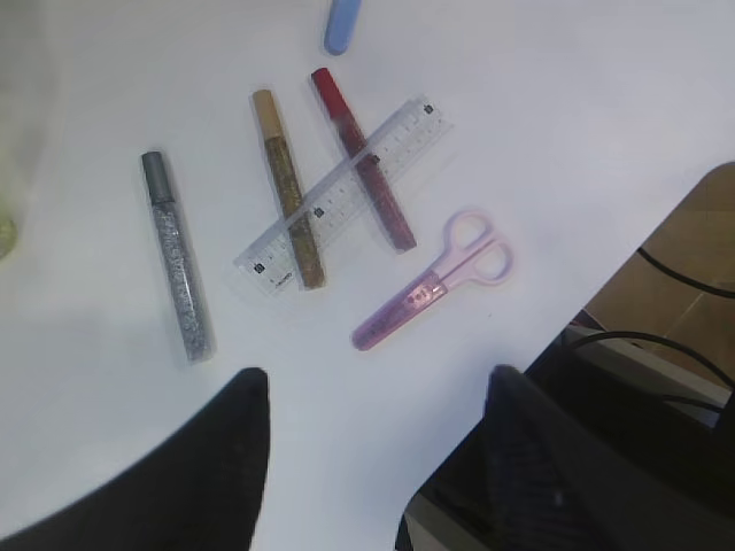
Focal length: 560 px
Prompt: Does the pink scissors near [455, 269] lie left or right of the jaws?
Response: right

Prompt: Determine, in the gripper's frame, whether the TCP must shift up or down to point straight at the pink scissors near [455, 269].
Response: down

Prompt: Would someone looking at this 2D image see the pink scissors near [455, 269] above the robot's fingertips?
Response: yes

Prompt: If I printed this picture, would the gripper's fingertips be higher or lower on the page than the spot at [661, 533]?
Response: higher

